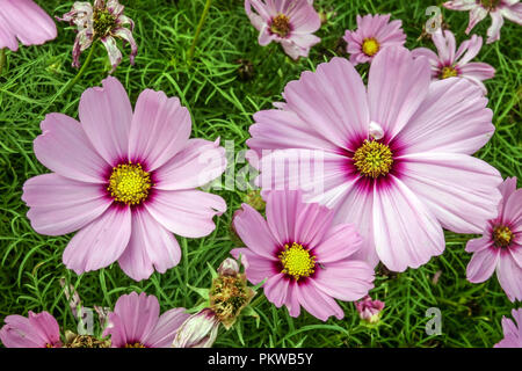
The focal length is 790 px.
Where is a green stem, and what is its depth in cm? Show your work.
Location: (72, 80)
Edges: (42, 114), (95, 43)
Size in pixels = √((95 - 42)² + (114 - 43)²) = 89 px
Physical size ≈ 3.4 cm
Distance from the camera = focal length × physical size / size in pixels = 790 × 3.4 / 89 = 30.2 cm
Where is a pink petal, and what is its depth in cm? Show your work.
Location: (455, 188)
Edges: (403, 158), (495, 212)
Size in pixels = √((495 - 403)² + (212 - 158)²) = 107 px
Physical size ≈ 3.6 cm
Distance from the camera = focal length × physical size / size in pixels = 790 × 3.6 / 107 = 26.6 cm
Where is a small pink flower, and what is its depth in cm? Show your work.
Location: (124, 181)
Edges: (24, 186), (222, 172)
Size in pixels = √((222 - 24)² + (186 - 172)²) = 198 px
Physical size ≈ 6.7 cm
Distance from the camera = focal length × physical size / size in pixels = 790 × 6.7 / 198 = 26.7 cm
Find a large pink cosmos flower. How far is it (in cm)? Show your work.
Location: (384, 152)
Edges: (259, 113), (498, 198)
Size in pixels = √((498 - 259)² + (198 - 113)²) = 254 px
Physical size ≈ 8.4 cm
Distance from the camera = focal length × physical size / size in pixels = 790 × 8.4 / 254 = 26.1 cm
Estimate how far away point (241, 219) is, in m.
0.263
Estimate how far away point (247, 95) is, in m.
0.350
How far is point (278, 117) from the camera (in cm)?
26.0
